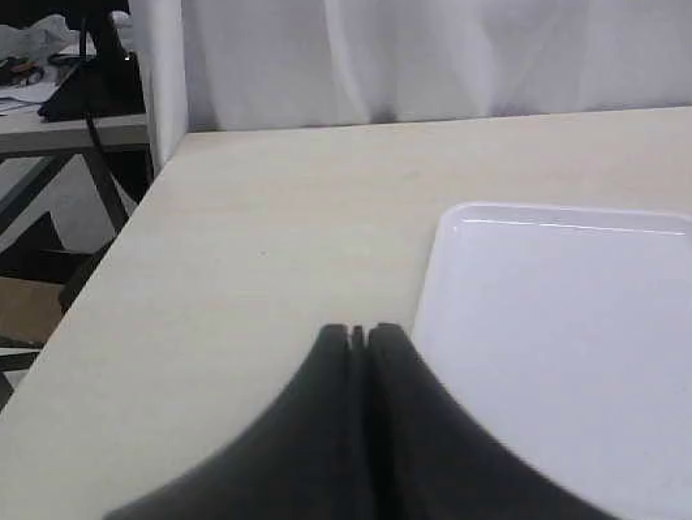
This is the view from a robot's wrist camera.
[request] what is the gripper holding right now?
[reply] nothing, it's empty
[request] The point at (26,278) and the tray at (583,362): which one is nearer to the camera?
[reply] The tray at (583,362), by the look of it.
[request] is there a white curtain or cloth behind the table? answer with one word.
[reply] yes
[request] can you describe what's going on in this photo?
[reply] a dark gripper is pointing out over a pale, light wood-coloured table, with a shallow white tray on the right side. a white curtain hangs behind the table, and on the left there's another desk with some papers and dark items on it.
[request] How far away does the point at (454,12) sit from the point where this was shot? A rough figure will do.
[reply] Roughly 24 inches from the viewpoint.
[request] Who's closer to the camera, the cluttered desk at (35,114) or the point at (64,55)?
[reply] The cluttered desk at (35,114), it seems.
